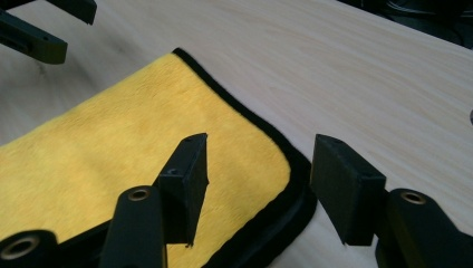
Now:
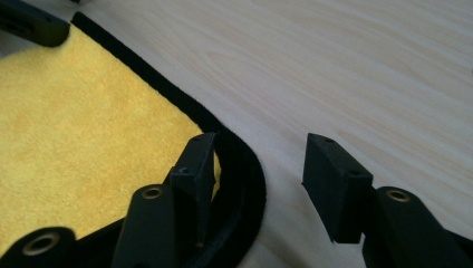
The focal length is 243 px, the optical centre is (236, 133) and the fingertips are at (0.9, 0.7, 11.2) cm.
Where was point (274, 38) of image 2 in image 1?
[319, 80]
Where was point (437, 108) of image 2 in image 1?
[442, 141]
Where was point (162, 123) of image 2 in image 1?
[245, 135]
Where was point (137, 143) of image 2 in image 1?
[228, 148]
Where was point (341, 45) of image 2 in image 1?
[371, 89]
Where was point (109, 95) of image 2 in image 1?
[204, 113]
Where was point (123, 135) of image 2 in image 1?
[216, 142]
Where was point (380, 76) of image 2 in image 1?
[400, 114]
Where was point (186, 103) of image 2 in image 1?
[260, 123]
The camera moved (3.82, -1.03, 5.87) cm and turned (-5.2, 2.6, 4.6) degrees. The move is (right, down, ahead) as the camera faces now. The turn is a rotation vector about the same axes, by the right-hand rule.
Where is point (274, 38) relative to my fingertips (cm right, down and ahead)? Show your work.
In image 1: (319, 80)
Lens distortion: small
With the camera's turn undone = (319, 80) rotated by (5.2, -2.6, -4.6) degrees = (303, 51)
Disparity in x = 303 - 274 = 29 px
Pixels from centre = 303 - 236 = 67 px
Depth = (focal length × move right - pixels from centre × move ahead) / disparity = (243 × 3.82 - 67 × 5.87) / 29 = (928.26 - 393.29) / 29 = 534.97 / 29 = 18.4 cm
Right of the camera = (x - centre x) × depth / focal length = (274 - 236) × 18.4 / 243 = 2.9 cm
Down from the camera = (y - centre y) × depth / focal length = (38 - 133) × 18.4 / 243 = -7.2 cm
From the fingertips = (right, down, depth) - fingertips = (2.9, -7.2, 18.4) - (0.9, 0.7, 11.2) = (2.0, -7.9, 7.2) cm
Between the fingers? no
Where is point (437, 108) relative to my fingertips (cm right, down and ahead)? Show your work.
In image 1: (442, 141)
Lens distortion: small
With the camera's turn undone = (442, 141) rotated by (5.2, -2.6, -4.6) degrees = (424, 103)
Disparity in x = 424 - 437 = -13 px
Pixels from centre = 424 - 236 = 188 px
Depth = (focal length × move right - pixels from centre × move ahead) / disparity = (243 × 3.82 - 188 × 5.87) / (-13) = (928.26 - 1103.56) / (-13) = -175.3 / (-13) = 13.5 cm
Right of the camera ≈ 11.4 cm
Down from the camera ≈ -1.4 cm
From the fingertips = (right, down, depth) - fingertips = (11.4, -1.4, 13.5) - (0.9, 0.7, 11.2) = (10.5, -2.1, 2.3) cm
Between the fingers? no
